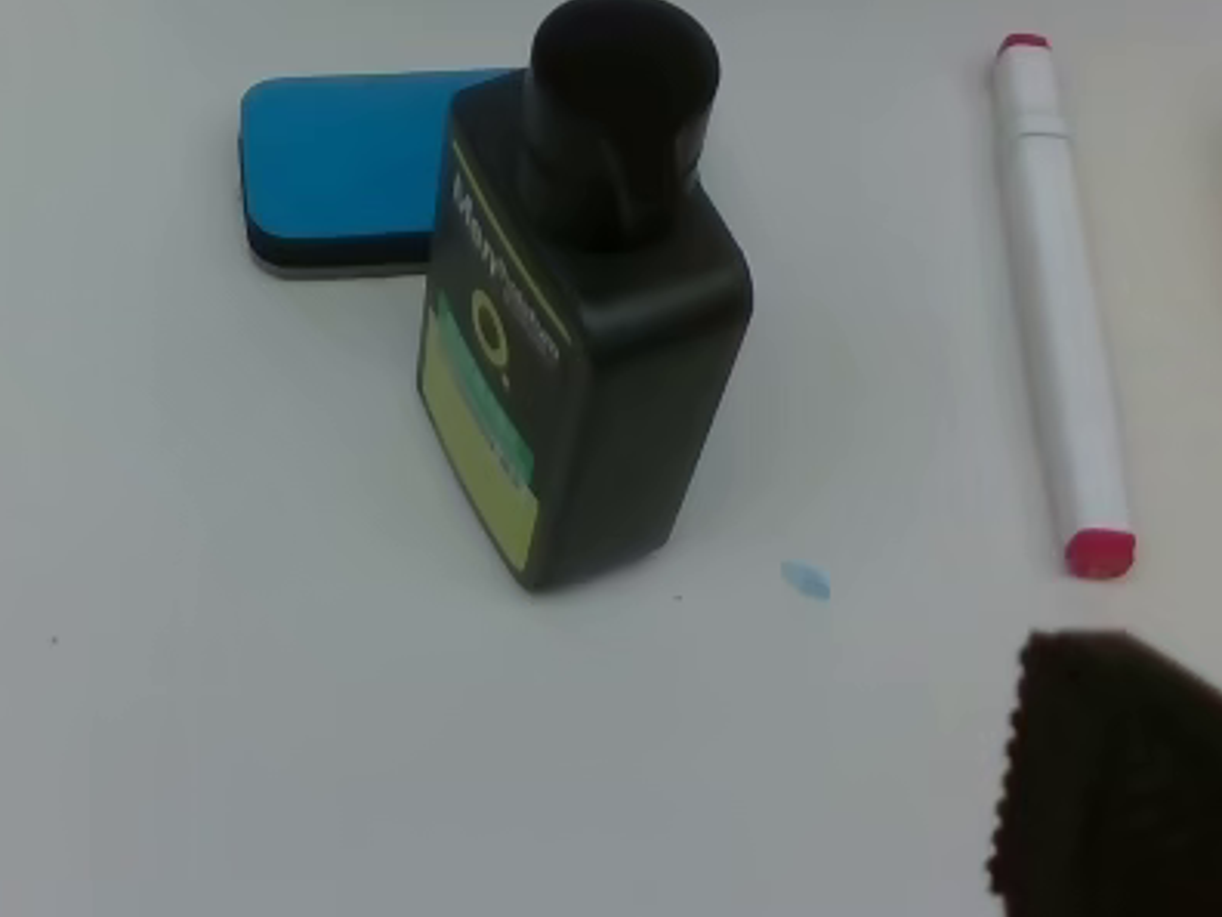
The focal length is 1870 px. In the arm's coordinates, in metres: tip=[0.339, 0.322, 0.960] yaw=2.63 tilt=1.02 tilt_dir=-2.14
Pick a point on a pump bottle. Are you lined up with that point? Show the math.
Pump bottle: pixel (584, 319)
Going straight down, the gripper lands: below the image
Gap right in the image ~ 0.051 m
Gap up in the image ~ 0.128 m
Image right, in the arm's axes = (cos(yaw), sin(yaw)) = (cos(2.63), sin(2.63)) = (-0.872, 0.490)
Image up, in the arm's axes = (-sin(yaw), cos(yaw)) = (-0.490, -0.872)
Move = gap right * image right + gap up * image up = 0.051 * (-0.872, 0.490) + 0.128 * (-0.490, -0.872) = (-0.107, -0.087) m
New position = tip + move = (0.339, 0.322) + (-0.107, -0.087) = (0.232, 0.235) m
Length of the move = sqrt((-0.107)**2 + (-0.087)**2) = 0.138 m
Lined up (within 0.02 m)? 0.138 >= 0.02, so no
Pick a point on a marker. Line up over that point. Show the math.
Marker: pixel (1053, 301)
Going straight down, the gripper lands: below the image
Gap right in the image ~ 0.181 m
Gap up in the image ~ 0.194 m
Image right, in the arm's axes = (cos(yaw), sin(yaw)) = (cos(2.63), sin(2.63)) = (-0.872, 0.490)
Image up, in the arm's axes = (-sin(yaw), cos(yaw)) = (-0.490, -0.872)
Move = gap right * image right + gap up * image up = 0.181 * (-0.872, 0.490) + 0.194 * (-0.490, -0.872) = (-0.253, -0.080) m
New position = tip + move = (0.339, 0.322) + (-0.253, -0.080) = (0.086, 0.242) m
Length of the move = sqrt((-0.253)**2 + (-0.080)**2) = 0.265 m
Lined up before moving (within 0.02 m)? 0.265 >= 0.02, so no
